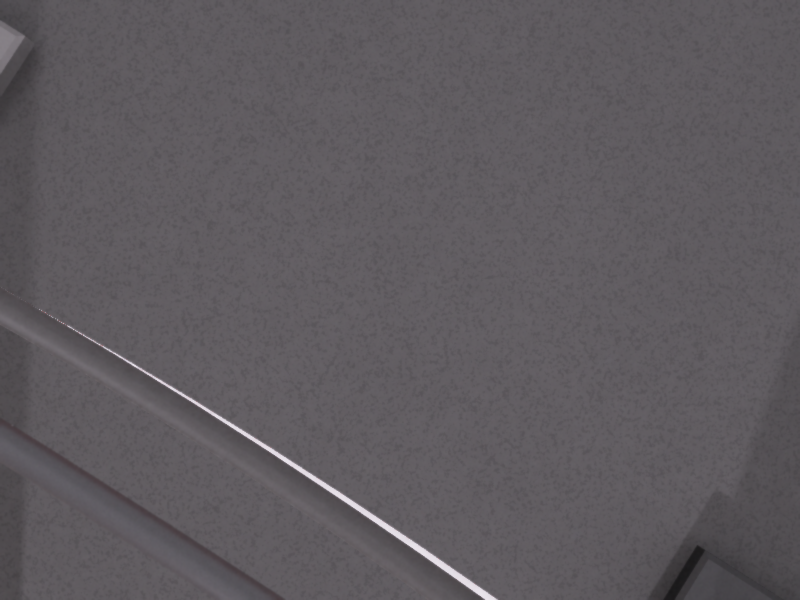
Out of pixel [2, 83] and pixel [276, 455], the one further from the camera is pixel [2, 83].
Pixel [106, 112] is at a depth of 16.5 inches.
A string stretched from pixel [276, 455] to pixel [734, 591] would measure 8.2 inches.
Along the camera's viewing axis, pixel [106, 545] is 16.3 inches out.
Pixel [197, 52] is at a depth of 16.6 inches.
